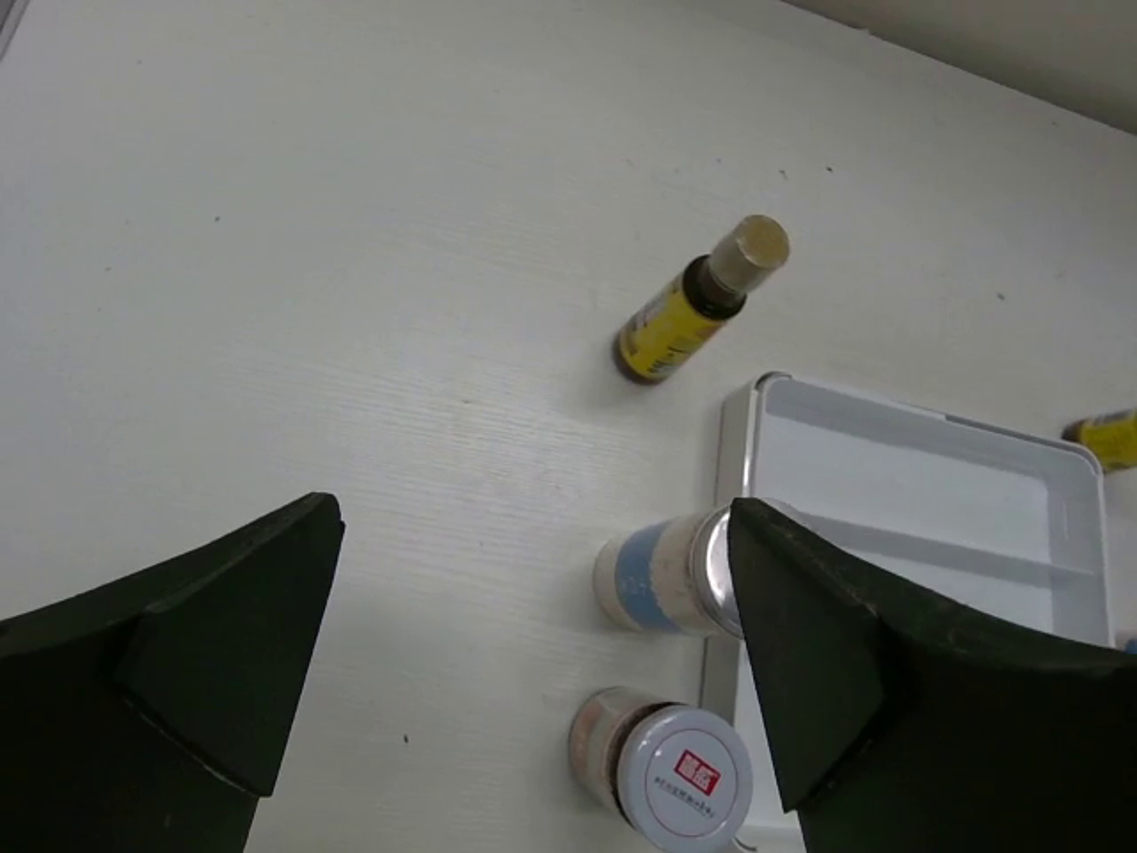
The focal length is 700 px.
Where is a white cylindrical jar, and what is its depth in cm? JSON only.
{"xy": [661, 763], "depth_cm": 30.2}
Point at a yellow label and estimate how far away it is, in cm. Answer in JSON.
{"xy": [665, 329], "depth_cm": 38.5}
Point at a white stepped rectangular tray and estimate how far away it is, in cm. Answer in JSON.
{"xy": [985, 514], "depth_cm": 49.0}
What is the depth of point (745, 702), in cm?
41.0
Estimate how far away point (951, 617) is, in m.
0.08
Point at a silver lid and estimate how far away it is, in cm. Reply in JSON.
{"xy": [707, 550], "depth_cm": 27.8}
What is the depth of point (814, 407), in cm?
45.4
